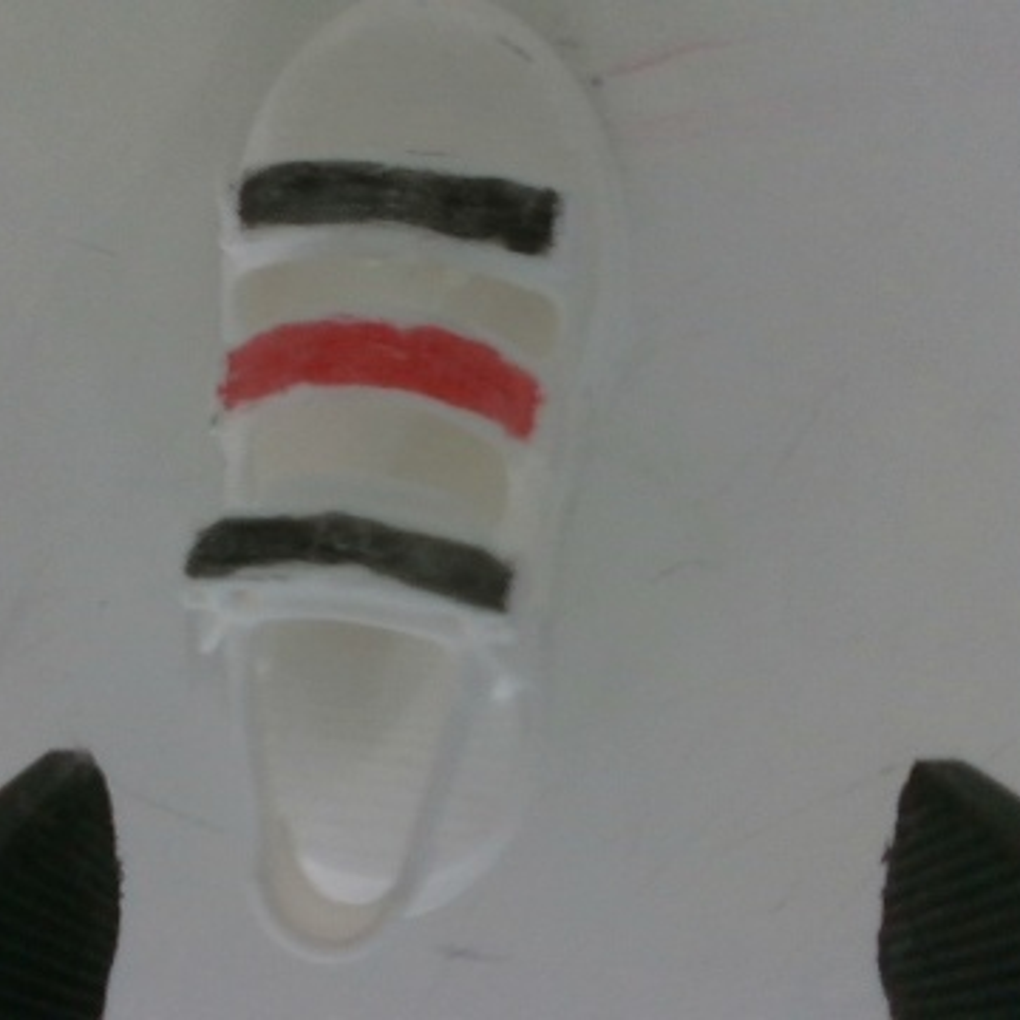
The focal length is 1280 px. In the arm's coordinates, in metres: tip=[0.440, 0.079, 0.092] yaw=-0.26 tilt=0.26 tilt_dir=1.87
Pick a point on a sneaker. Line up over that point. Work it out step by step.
Sneaker: pixel (381, 466)
Spot straight below the gripper: (540, 655)
Gap right in the picture ~ -0.016 m
Gap up in the picture ~ 0.034 m
Picture right, in the arm's axes = (cos(yaw), sin(yaw)) = (cos(-0.26), sin(-0.26)) = (0.966, -0.257)
Picture up, in the arm's axes = (-sin(yaw), cos(yaw)) = (0.257, 0.966)
Move = gap right * picture right + gap up * picture up = -0.016 * (0.966, -0.257) + 0.034 * (0.257, 0.966) = (-0.007, 0.037) m
Target = tip + move = (0.440, 0.079) + (-0.007, 0.037) = (0.433, 0.116) m
Distance to move = sqrt((-0.007)**2 + 0.037**2) = 0.038 m
Lined up before moving (within 0.02 m)? 0.038 >= 0.02, so no
